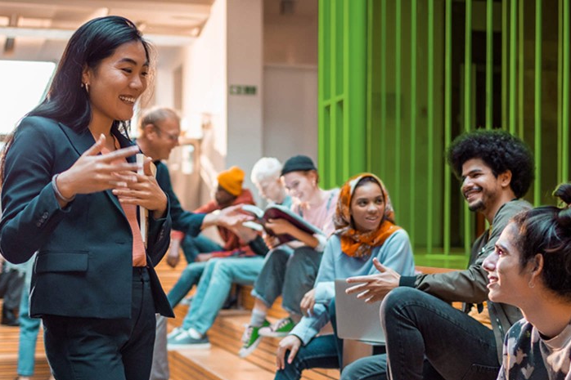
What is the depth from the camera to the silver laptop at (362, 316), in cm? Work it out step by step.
Edge pixels: (344, 280), (344, 339)
Actual span across the line of sight ~ 22.0 cm
Span in the image = 339 - 280 = 59 px
Focal length ~ 980 px
Distance from the camera = focal length * actual span / span in the image = 980 * 22.0 / 59 = 365.4 cm
